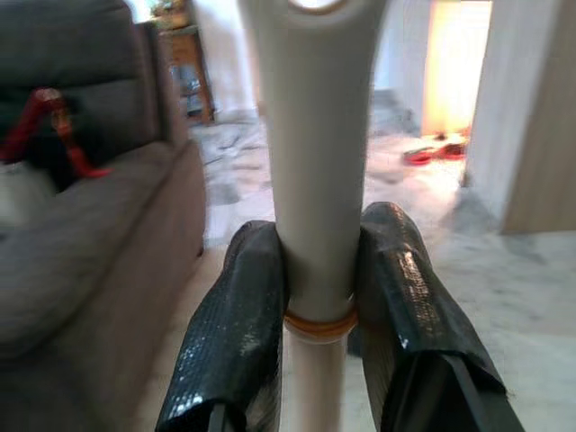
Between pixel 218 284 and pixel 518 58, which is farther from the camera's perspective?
pixel 518 58

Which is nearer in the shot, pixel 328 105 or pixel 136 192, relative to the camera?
pixel 328 105

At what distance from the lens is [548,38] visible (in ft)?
3.150

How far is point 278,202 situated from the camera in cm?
8.1

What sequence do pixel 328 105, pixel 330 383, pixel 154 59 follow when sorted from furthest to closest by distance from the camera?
1. pixel 154 59
2. pixel 330 383
3. pixel 328 105

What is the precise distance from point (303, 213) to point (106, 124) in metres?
0.965

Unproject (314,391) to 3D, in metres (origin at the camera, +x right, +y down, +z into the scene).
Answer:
(0.008, 0.058, 0.119)

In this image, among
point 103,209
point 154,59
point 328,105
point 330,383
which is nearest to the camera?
point 328,105

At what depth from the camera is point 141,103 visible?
3.080ft

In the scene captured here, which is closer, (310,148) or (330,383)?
(310,148)

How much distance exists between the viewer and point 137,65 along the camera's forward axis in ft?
3.041

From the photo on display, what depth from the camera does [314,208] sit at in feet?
0.248

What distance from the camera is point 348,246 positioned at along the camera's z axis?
8.3cm

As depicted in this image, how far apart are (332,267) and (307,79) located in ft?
0.138

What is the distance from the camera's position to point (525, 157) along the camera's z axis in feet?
3.693

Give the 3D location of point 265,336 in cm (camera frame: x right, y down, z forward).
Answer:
(-0.4, 2.0, 6.0)

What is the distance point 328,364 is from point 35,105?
863 millimetres

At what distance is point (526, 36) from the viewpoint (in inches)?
41.78

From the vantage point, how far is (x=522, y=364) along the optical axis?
87.3cm

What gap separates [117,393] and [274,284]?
93.8 centimetres

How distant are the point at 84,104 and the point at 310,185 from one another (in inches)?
39.21

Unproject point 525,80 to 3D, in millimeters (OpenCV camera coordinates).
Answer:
(697, -401, 1082)
